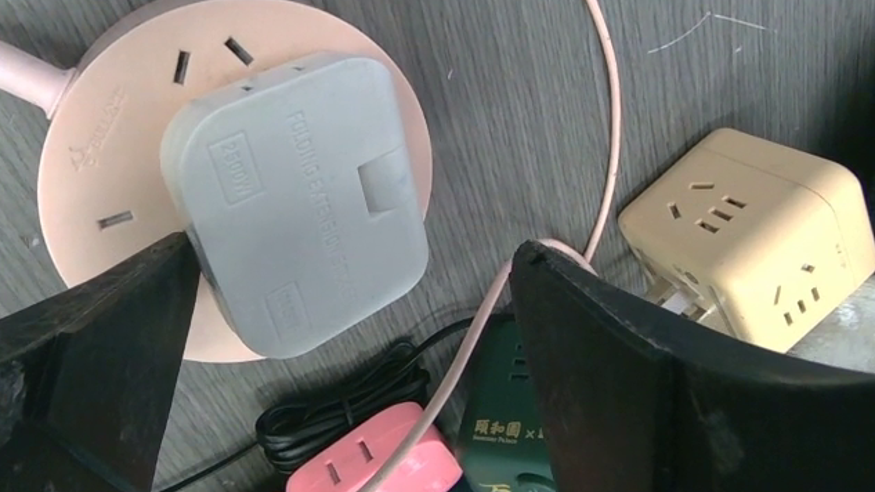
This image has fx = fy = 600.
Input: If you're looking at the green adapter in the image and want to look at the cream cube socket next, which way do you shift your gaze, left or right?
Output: right
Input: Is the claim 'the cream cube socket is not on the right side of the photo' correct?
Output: no
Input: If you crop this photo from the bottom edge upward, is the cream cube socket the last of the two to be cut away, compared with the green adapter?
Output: yes
